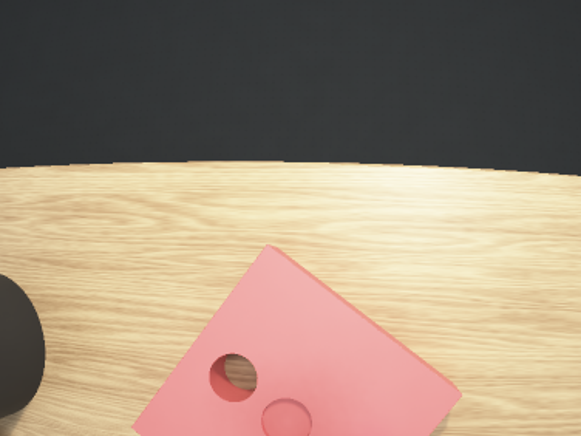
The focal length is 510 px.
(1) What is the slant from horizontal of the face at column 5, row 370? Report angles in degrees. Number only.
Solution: 89
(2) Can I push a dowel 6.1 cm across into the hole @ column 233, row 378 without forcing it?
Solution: No
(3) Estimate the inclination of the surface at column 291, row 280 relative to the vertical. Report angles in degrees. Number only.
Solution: 90
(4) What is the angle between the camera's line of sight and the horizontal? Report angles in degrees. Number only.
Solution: 80
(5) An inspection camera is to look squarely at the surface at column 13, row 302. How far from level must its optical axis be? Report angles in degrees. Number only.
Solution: 1
